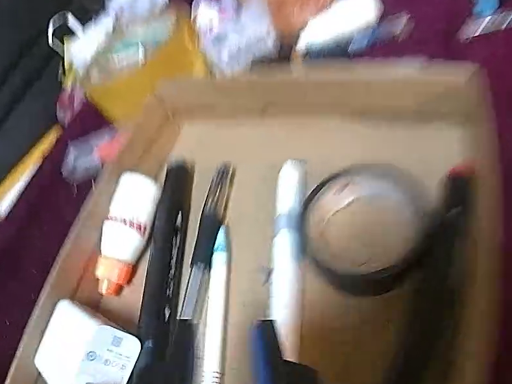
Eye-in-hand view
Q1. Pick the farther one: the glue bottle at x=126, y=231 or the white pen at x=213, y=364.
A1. glue bottle

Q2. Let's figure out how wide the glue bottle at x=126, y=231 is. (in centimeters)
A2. 2.7

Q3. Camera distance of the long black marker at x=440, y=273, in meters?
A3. 0.141

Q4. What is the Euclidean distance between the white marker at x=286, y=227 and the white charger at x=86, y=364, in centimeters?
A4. 11.4

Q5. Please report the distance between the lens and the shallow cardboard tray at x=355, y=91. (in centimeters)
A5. 19.2

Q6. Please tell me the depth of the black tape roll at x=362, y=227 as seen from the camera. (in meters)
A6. 0.173

